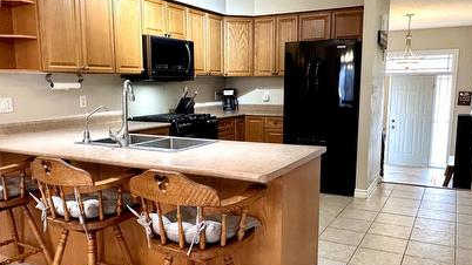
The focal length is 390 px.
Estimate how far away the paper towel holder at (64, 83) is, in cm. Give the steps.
Opposite edges: (45, 80), (83, 81)
Physical span ≈ 33.0 cm
Apparent span = √((83 - 45)² + (81 - 80)²) = 38 px
Distance = focal length × physical span / apparent span = 390 × 33.0 / 38 = 338.7 cm
